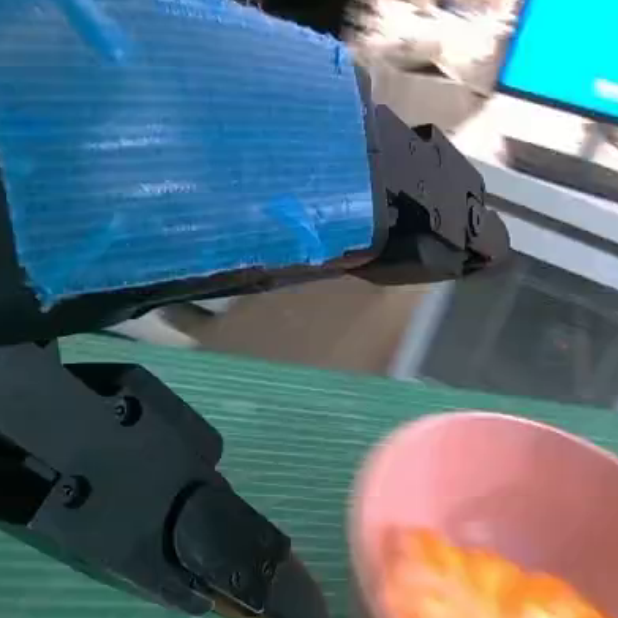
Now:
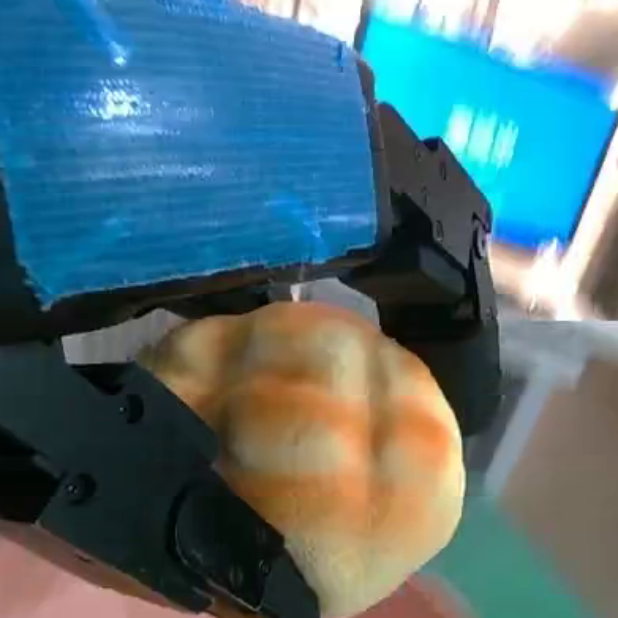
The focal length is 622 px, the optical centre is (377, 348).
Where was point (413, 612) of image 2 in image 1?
out of view
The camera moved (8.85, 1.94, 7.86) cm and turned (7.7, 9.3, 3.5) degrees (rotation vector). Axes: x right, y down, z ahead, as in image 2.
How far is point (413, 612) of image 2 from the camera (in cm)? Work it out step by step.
Same point in image 1: out of view, so can't triangulate
Depth by eye: about 26.0 cm
